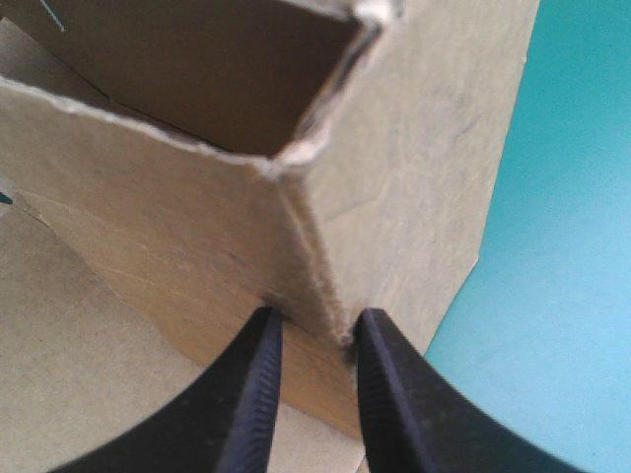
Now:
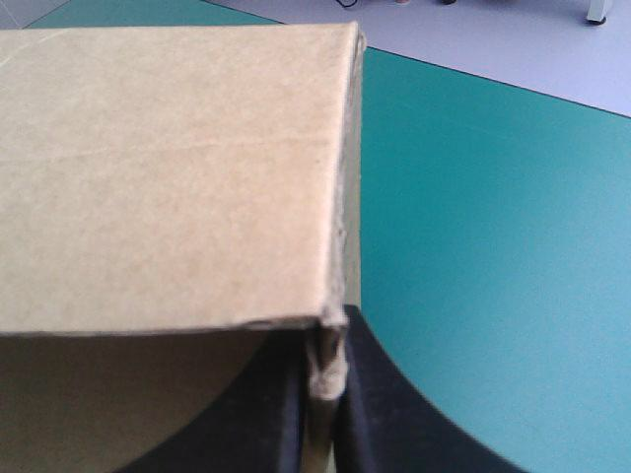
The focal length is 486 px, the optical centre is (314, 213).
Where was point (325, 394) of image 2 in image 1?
moved
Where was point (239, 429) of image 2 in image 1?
on the gripper
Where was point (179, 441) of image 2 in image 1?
on the gripper
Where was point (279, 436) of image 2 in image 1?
on the gripper
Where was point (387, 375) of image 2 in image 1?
on the gripper
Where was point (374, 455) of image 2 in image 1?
on the gripper
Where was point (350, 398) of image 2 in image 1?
on the gripper
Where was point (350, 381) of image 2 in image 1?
on the gripper
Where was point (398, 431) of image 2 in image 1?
on the gripper
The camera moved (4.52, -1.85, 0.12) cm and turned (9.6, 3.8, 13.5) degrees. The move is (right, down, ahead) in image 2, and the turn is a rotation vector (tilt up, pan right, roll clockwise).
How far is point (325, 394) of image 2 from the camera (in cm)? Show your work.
In image 1: it moved, so can't triangulate
Depth by eye ~ 8.0 cm
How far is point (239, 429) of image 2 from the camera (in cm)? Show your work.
In image 1: it moves with the camera, so can't triangulate
Depth by eye ~ 6.9 cm
